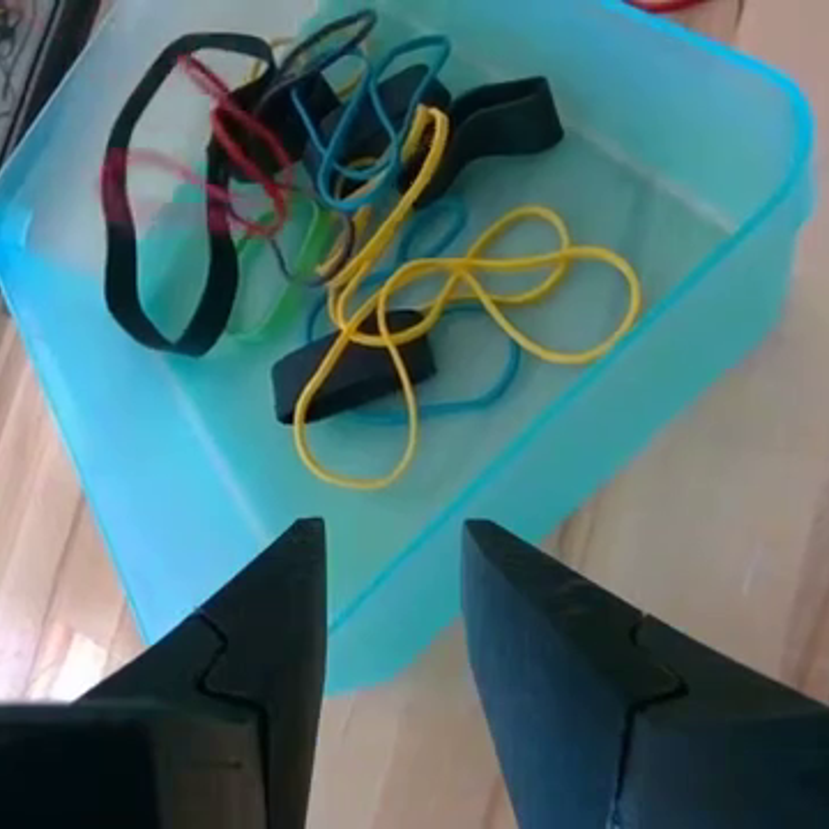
How much farther forward along the tool axis is the teal bin at (675, 173) than the fingertips?
A: 80 millimetres
B: 35 millimetres
C: 121 millimetres
D: 53 millimetres
Answer: C
Does aligning the hand with the teal bin at (675, 173) involve moving right?
A: No
B: Yes
Answer: B
